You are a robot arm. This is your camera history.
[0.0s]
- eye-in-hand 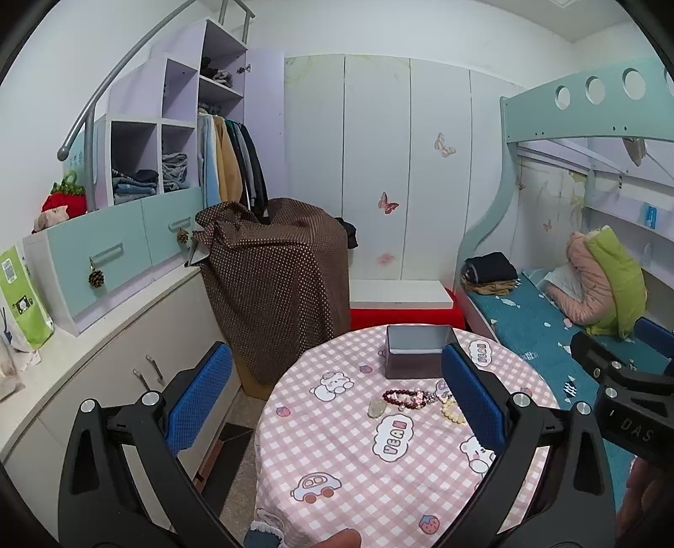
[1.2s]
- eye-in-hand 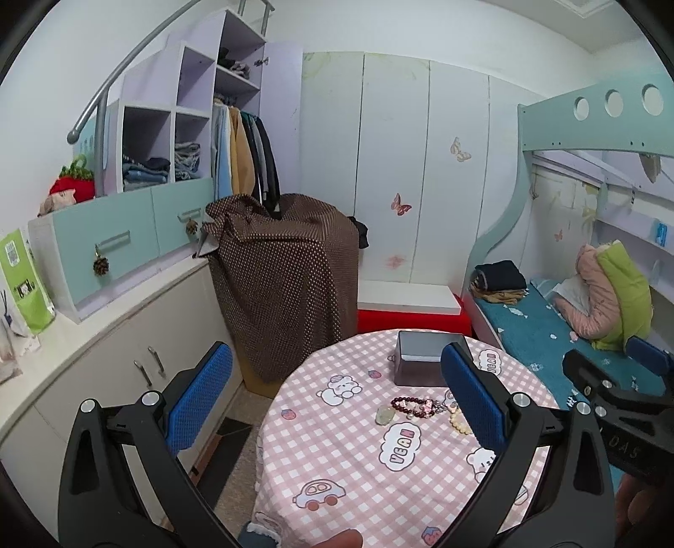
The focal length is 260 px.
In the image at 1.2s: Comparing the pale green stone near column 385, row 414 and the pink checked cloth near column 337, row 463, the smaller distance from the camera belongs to the pink checked cloth.
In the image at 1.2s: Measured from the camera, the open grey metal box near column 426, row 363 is 42.5cm away.
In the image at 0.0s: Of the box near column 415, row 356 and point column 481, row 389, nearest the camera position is point column 481, row 389.
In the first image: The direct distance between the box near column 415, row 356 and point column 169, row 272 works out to 88.1cm.
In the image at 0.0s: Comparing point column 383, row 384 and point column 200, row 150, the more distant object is point column 200, row 150.
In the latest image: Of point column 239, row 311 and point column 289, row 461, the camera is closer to point column 289, row 461.
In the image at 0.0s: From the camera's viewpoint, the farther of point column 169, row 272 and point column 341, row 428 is point column 169, row 272.
